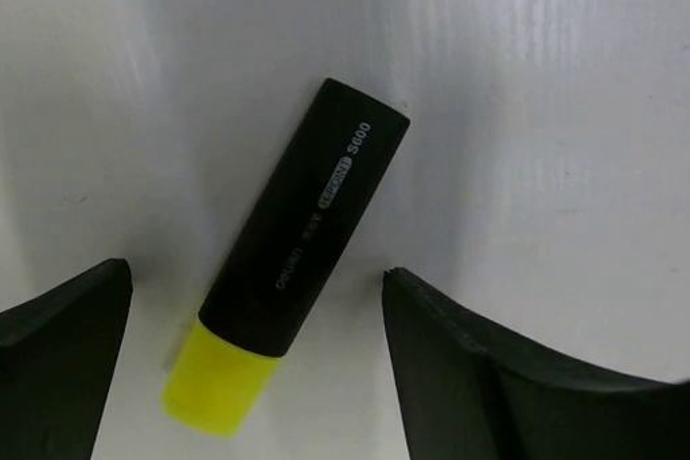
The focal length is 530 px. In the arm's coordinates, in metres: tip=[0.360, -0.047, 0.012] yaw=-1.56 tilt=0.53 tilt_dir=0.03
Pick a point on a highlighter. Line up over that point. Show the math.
Highlighter: pixel (312, 202)
Where the gripper would land: (254, 276)
Error right in the image ≈ 0.015 m
Error up in the image ≈ 0.026 m
Image right, in the arm's axes = (cos(yaw), sin(yaw)) = (cos(-1.56), sin(-1.56)) = (0.011, -1.000)
Image up, in the arm's axes = (-sin(yaw), cos(yaw)) = (1.000, 0.011)
Move = error right × image right + error up × image up = 0.015 × (0.011, -1.000) + 0.026 × (1.000, 0.011) = (0.026, -0.015) m
Target = tip + move = (0.360, -0.047) + (0.026, -0.015) = (0.386, -0.062) m
Length of the move = √(0.026² + (-0.015)²) = 0.030 m
Already lined up (within 0.02 m)? 0.030 ≥ 0.02, so no
